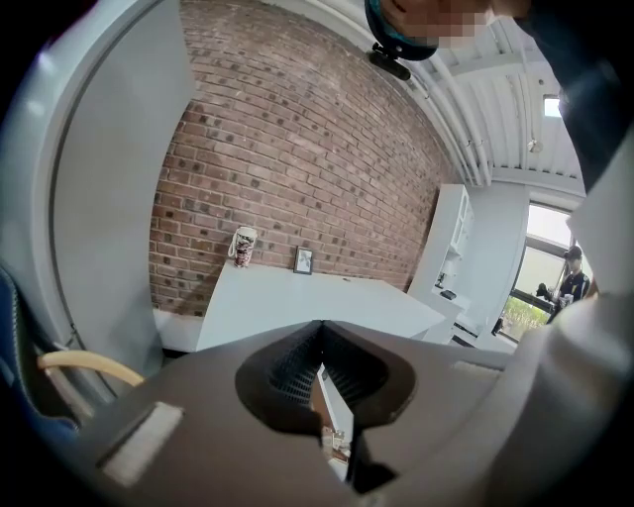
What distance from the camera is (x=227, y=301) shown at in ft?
1.284

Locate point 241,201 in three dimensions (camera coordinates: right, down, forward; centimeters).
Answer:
(-36.1, -23.0, 63.7)

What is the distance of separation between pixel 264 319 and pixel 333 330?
1.170ft

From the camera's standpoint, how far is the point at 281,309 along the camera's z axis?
454 millimetres

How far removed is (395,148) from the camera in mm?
939

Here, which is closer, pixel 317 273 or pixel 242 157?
pixel 242 157

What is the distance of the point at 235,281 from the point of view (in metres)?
0.512

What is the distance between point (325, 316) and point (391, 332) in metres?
0.258

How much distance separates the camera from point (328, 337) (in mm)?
97

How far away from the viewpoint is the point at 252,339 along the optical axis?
0.261ft

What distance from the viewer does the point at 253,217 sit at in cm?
68.3

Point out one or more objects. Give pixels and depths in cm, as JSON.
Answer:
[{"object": "cup", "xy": [243, 247], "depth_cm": 59.5}]

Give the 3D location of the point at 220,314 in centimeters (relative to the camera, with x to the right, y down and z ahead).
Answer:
(-25.4, 16.6, 33.1)

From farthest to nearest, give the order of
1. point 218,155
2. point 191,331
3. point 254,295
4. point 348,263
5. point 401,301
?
point 348,263, point 401,301, point 191,331, point 218,155, point 254,295

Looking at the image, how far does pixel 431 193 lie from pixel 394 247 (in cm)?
78.3

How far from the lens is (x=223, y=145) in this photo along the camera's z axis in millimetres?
522

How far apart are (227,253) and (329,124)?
88.7 centimetres

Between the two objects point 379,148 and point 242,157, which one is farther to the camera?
point 379,148
